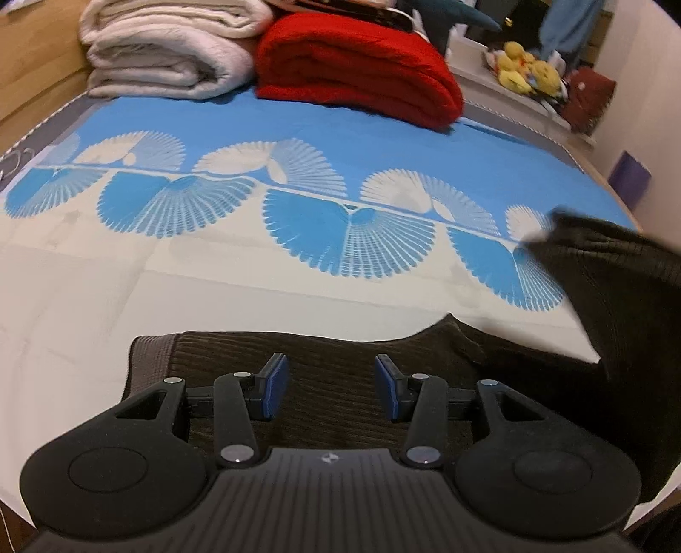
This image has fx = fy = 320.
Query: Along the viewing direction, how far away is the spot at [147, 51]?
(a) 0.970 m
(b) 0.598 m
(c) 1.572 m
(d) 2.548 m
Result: b
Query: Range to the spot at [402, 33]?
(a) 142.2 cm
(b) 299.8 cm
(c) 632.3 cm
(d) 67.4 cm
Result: d
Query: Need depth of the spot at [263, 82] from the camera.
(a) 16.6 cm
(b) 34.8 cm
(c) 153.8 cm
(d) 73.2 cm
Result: d
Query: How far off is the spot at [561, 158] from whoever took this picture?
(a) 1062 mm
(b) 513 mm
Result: a
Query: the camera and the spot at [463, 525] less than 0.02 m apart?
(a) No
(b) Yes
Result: a
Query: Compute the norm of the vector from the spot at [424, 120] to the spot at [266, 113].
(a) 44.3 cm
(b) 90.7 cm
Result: a
